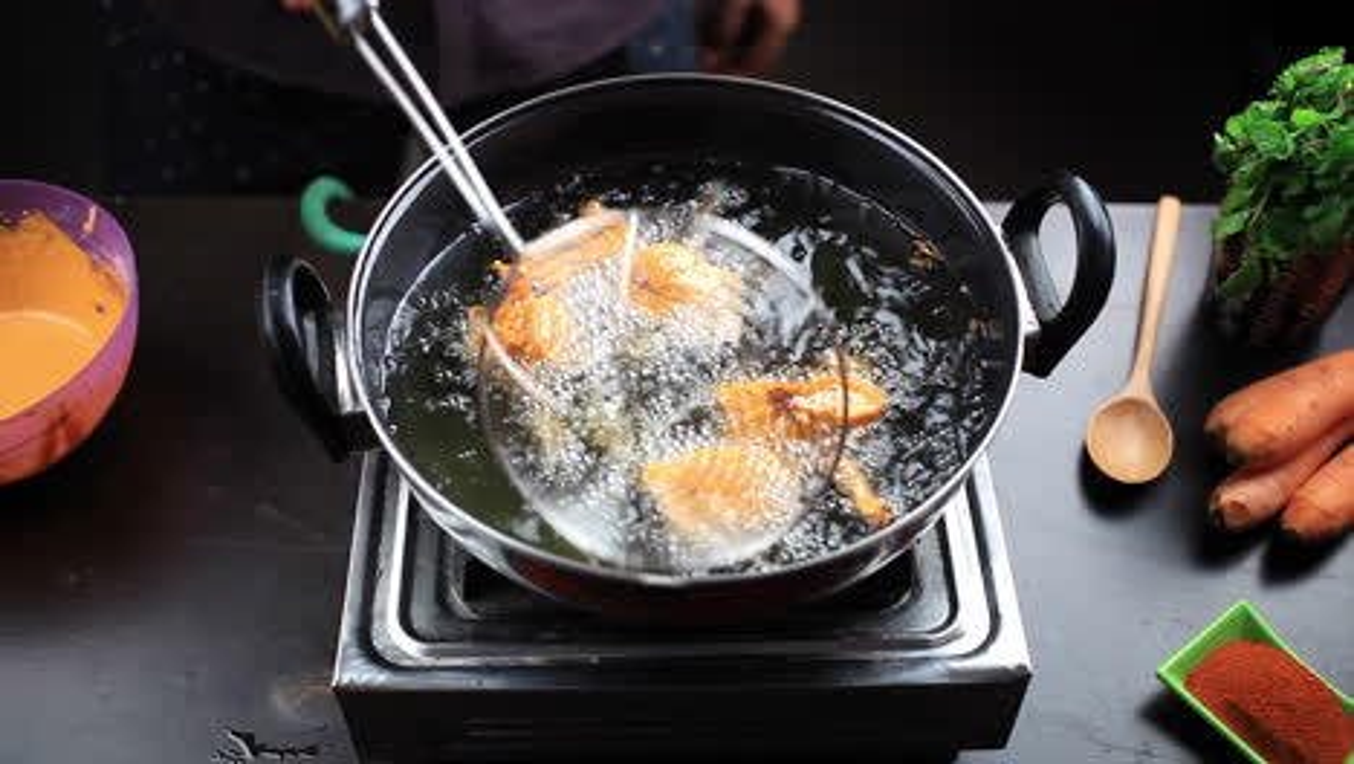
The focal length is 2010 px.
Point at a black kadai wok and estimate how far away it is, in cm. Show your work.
Position in the image: (776, 186)
Edges: (273, 348), (1106, 290)
Size in the image = sqrt((1106 - 273)^2 + (348 - 290)^2) = 835 px
Physical size ≈ 42.7 cm
Distance from the camera = focal length * physical size / size in the image = 2010 * 42.7 / 835 = 102.8 cm
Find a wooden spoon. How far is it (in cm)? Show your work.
Position in the image: (1135, 406)
Edges: (1123, 481), (1170, 198)
Size in the image = sqrt((1170 - 1123)^2 + (481 - 198)^2) = 287 px
Physical size ≈ 16.6 cm
Distance from the camera = focal length * physical size / size in the image = 2010 * 16.6 / 287 = 116.3 cm
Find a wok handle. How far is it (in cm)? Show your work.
Position in the image: (311, 354)
Edges: (279, 256), (342, 458)
Size in the image = sqrt((342 - 279)^2 + (458 - 256)^2) = 212 px
Physical size ≈ 10.1 cm
Distance from the camera = focal length * physical size / size in the image = 2010 * 10.1 / 212 = 95.8 cm
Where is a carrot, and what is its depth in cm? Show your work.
Position in the image: (1242, 403)
Edges: (1205, 432), (1297, 368)
Size in the image = sqrt((1297 - 1205)^2 + (432 - 368)^2) = 112 px
Physical size ≈ 6.4 cm
Distance from the camera = focal length * physical size / size in the image = 2010 * 6.4 / 112 = 114.9 cm
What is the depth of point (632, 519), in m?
0.952
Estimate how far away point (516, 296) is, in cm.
100.2
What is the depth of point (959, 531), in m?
1.026
